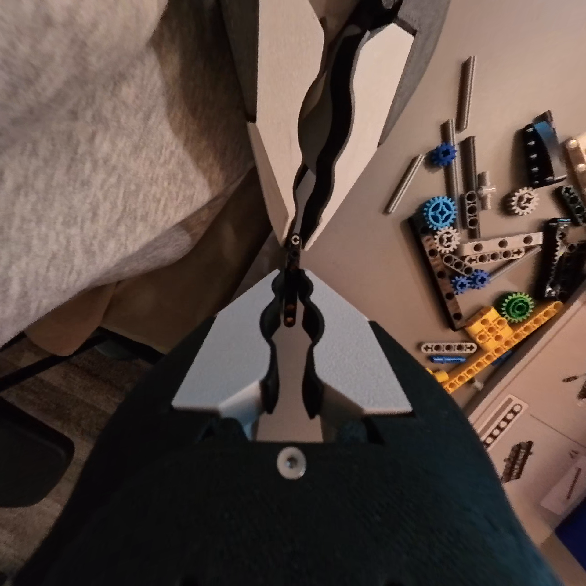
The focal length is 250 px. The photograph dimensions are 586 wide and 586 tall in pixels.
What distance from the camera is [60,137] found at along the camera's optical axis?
93 millimetres

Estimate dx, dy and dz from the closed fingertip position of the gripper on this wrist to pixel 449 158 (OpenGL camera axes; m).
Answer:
(0.097, 0.069, 0.000)

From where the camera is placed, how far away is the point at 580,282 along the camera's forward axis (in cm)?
16.8

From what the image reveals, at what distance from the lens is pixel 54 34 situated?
71mm

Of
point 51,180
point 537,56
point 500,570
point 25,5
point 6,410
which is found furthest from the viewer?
point 6,410

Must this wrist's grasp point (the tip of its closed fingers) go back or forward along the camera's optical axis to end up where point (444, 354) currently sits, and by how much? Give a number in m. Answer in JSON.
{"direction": "forward", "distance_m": 0.031}

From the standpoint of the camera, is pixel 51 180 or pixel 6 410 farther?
pixel 6 410

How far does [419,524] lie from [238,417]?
4.5cm

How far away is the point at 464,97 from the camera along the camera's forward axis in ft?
0.49

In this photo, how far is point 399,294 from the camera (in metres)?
0.18

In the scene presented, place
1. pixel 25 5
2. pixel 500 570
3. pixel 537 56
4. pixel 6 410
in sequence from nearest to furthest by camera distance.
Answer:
pixel 500 570 → pixel 25 5 → pixel 537 56 → pixel 6 410

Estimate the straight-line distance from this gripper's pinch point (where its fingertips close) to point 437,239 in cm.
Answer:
9.9

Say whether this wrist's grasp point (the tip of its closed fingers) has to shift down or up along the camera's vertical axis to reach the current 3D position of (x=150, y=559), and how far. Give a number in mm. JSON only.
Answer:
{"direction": "down", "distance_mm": 56}

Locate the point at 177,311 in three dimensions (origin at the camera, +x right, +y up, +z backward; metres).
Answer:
(-0.101, -0.016, -0.216)

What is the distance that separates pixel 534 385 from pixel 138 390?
9.83 inches

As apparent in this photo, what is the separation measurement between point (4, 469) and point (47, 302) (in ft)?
0.62

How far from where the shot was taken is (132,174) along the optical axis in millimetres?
114

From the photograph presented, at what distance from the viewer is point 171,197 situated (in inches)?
5.08

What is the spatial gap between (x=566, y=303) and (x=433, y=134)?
0.481 ft

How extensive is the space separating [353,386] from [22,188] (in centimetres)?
13.7

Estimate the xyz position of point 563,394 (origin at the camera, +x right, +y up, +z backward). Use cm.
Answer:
(19.9, -7.5, -18.1)

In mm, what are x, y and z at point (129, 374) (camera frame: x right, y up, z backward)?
(-636, -318, -958)

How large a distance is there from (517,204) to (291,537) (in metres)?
0.21

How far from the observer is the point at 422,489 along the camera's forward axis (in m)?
0.05

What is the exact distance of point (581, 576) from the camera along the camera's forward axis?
21.8cm

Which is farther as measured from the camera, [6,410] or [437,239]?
[6,410]

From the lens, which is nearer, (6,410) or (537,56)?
(537,56)
